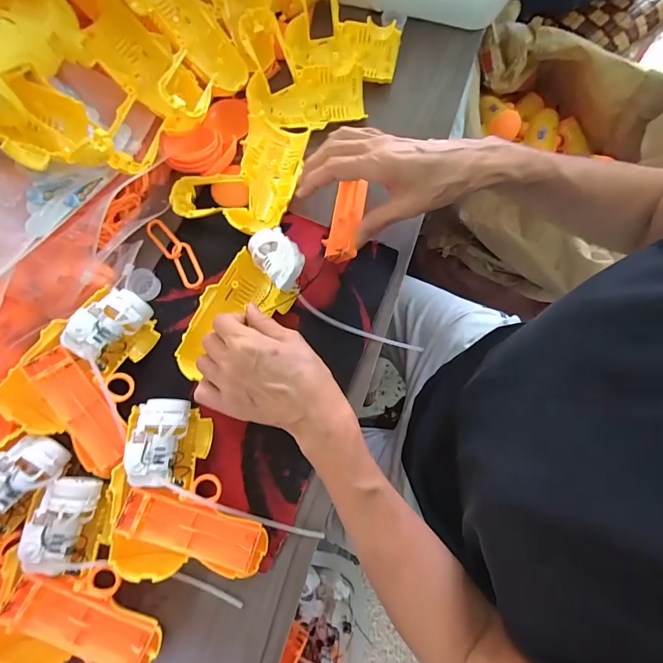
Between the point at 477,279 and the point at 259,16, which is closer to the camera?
the point at 259,16

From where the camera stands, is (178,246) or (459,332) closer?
(178,246)

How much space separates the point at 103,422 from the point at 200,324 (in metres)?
0.118

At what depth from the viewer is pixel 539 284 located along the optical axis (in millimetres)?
631

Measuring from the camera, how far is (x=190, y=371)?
1.093 ft

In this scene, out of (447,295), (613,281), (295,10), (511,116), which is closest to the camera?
(613,281)

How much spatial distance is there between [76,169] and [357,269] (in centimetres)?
28.2

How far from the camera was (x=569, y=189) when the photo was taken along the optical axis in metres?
0.318

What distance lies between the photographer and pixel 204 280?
1.255 feet

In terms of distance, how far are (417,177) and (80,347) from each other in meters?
0.321

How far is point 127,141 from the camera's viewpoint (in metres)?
0.381

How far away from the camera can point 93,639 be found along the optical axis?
0.287m

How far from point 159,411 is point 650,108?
821mm

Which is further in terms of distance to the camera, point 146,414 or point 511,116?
point 511,116

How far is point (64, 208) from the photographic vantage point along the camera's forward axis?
33.6 centimetres

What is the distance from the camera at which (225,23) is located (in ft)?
1.393

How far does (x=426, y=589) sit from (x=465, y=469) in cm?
8.6

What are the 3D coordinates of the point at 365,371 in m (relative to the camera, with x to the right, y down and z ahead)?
(0.033, 0.039, 0.365)

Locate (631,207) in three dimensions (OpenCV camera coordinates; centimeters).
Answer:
(26.3, -10.9, 32.7)

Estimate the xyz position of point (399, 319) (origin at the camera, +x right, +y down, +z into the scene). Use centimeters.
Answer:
(10.6, -1.9, 57.6)

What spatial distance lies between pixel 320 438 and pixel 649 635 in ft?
0.623

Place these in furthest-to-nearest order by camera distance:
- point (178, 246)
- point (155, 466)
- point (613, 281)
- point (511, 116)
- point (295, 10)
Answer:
point (511, 116) > point (295, 10) > point (178, 246) > point (155, 466) > point (613, 281)

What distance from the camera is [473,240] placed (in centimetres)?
67.1
